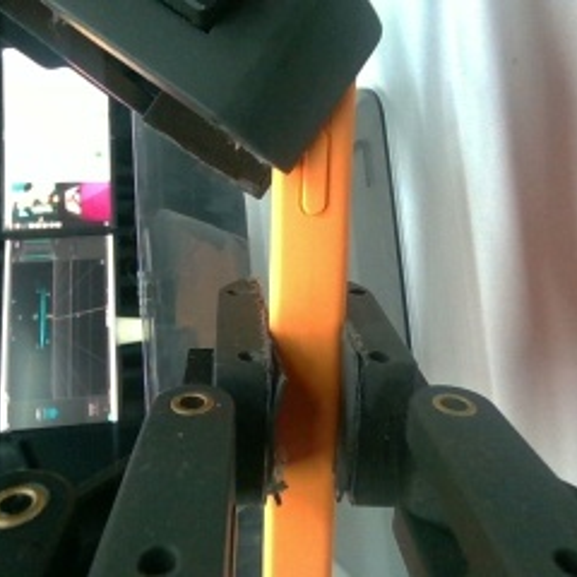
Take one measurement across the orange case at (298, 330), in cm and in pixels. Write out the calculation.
True size ≈ 1.1 cm
Endpoints: (272, 329), (340, 333)
Size in the image = √((340 − 272)² + (333 − 329)²) = 68 px
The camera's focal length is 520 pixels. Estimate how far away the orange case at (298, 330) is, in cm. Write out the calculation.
Depth = focal length × true size / size in the image = 520 × 1.1 / 68 = 8.4 cm
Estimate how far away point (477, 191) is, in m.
0.157
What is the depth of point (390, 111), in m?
0.206
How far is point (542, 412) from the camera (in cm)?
13.6
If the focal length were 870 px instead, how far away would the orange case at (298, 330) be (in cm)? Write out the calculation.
Depth = focal length × true size / size in the image = 870 × 1.1 / 68 = 14.1 cm
